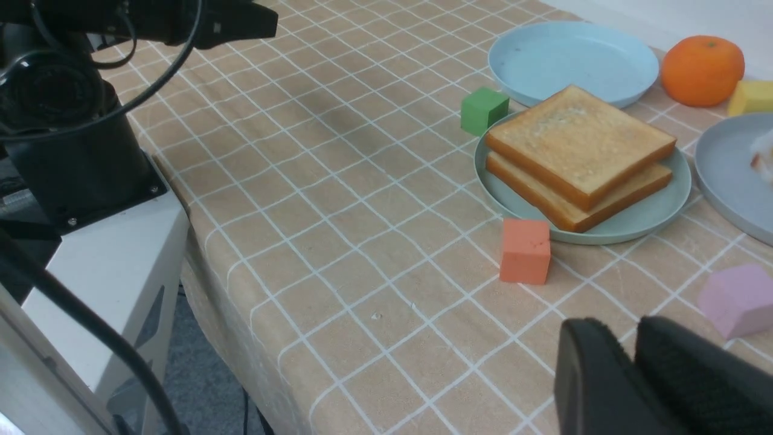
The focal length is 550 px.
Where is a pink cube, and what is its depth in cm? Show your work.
Pixel: (737, 299)
Opposite edges: (728, 268), (746, 334)
Apparent size = √((746 − 728)² + (334 − 268)²) = 68 px
Actual size ≈ 4.7 cm
Distance = focal length × actual size ÷ apparent size = 550 × 4.7 ÷ 68 = 38.0 cm
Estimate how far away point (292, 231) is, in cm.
47.8
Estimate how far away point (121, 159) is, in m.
0.480
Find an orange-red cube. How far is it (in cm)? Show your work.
Pixel: (525, 251)
Opposite edges: (524, 283), (528, 219)
Apparent size = √((528 − 524)² + (283 − 219)²) = 64 px
Actual size ≈ 4.9 cm
Distance = focal length × actual size ÷ apparent size = 550 × 4.9 ÷ 64 = 42.1 cm
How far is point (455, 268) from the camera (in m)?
0.439
